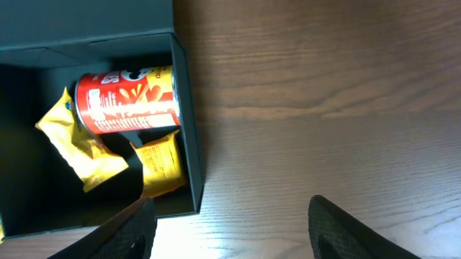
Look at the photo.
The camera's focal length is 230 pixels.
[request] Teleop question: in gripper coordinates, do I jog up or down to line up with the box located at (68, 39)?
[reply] up
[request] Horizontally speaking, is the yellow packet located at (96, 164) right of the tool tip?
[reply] no
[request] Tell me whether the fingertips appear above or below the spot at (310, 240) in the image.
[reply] above
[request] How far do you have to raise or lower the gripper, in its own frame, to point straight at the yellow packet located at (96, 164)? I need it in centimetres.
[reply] down: 7.8
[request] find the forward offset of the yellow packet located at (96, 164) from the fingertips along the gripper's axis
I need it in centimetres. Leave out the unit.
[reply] 15.3
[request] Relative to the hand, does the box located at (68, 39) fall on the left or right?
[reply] left
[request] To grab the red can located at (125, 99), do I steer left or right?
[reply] left
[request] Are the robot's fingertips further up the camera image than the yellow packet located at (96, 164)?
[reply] no
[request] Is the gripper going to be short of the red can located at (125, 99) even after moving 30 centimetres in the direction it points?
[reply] no
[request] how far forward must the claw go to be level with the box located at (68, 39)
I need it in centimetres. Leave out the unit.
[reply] 15.7
